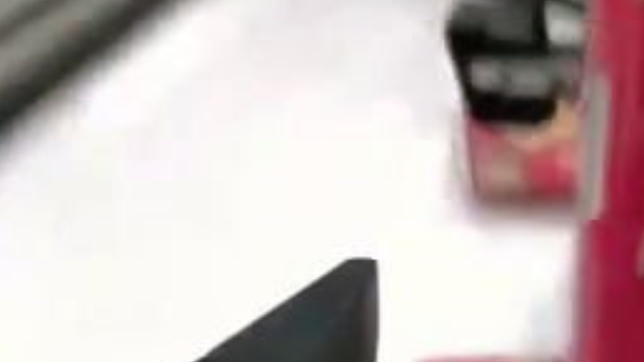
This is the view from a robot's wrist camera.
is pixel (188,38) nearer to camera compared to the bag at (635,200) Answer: No
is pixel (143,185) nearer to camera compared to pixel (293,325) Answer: No
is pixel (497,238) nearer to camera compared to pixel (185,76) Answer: Yes
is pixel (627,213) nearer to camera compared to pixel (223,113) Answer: Yes
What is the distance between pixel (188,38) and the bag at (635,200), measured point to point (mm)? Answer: Around 501 mm
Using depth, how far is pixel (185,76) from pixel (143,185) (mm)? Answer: Around 116 mm
